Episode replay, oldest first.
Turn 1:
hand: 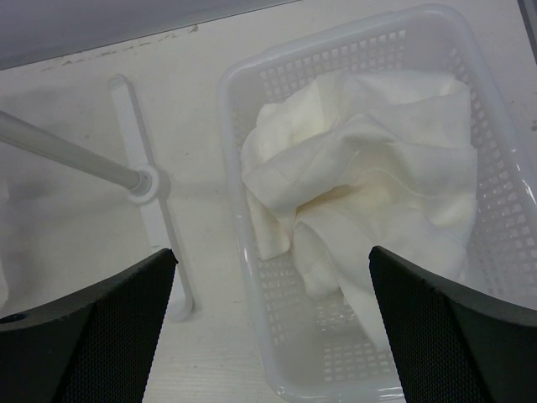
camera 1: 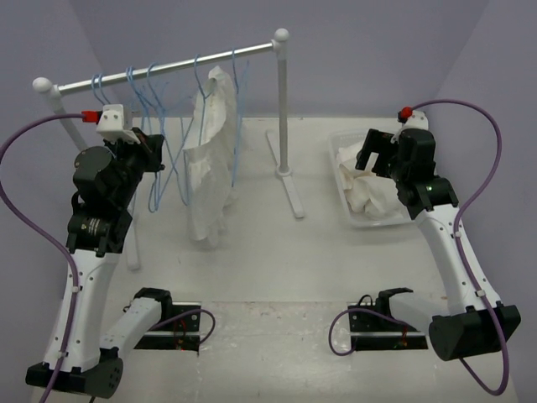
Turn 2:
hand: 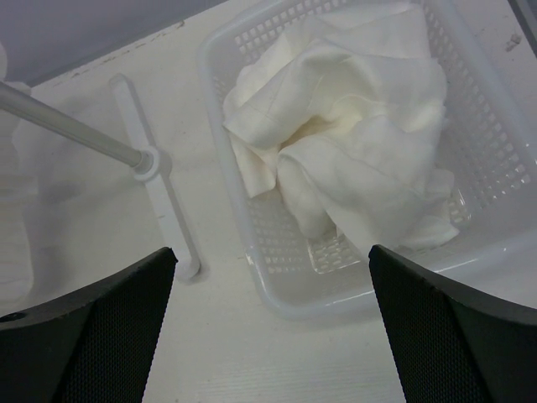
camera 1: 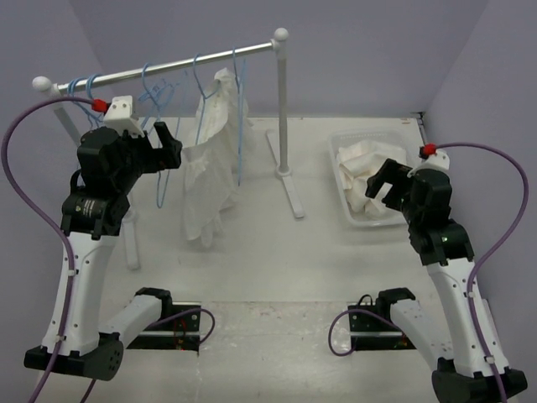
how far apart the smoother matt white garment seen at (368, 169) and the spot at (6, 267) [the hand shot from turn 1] They're about 54.0 centimetres apart.
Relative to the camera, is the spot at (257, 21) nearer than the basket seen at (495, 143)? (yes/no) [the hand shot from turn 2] no
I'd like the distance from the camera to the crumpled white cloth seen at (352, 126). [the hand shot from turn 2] The camera is 30.3 centimetres from the crumpled white cloth seen at (352, 126).
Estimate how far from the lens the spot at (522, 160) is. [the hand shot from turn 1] 28.0 centimetres or so.
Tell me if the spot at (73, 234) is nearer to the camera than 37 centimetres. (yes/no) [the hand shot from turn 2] no
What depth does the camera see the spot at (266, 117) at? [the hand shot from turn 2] 30.9 centimetres.
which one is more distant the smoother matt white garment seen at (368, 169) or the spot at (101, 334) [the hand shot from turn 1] Probably the smoother matt white garment seen at (368, 169).
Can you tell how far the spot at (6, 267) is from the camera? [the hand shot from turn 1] Depth: 49.0 centimetres.
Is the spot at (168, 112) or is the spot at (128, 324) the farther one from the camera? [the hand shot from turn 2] Looks like the spot at (168, 112).
